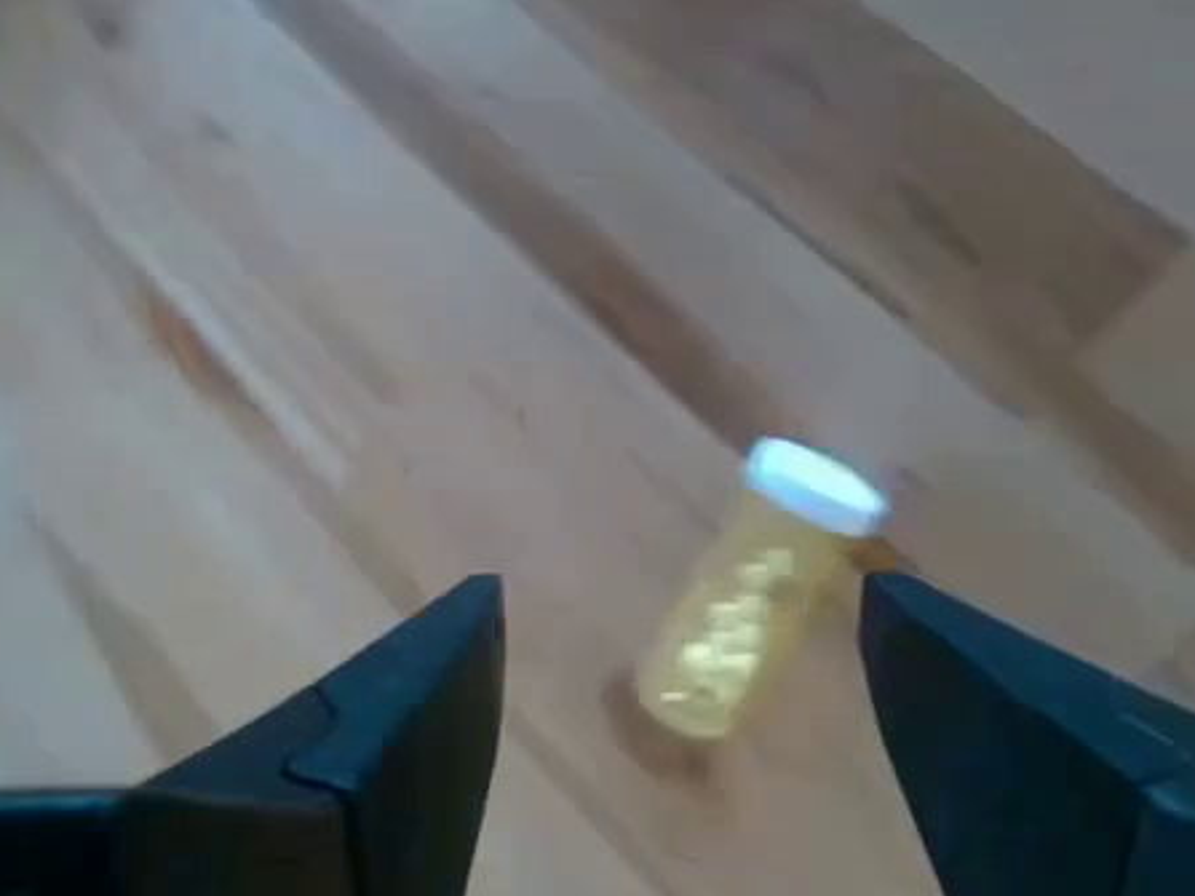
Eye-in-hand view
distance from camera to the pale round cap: 7 inches
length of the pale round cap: 1 inch
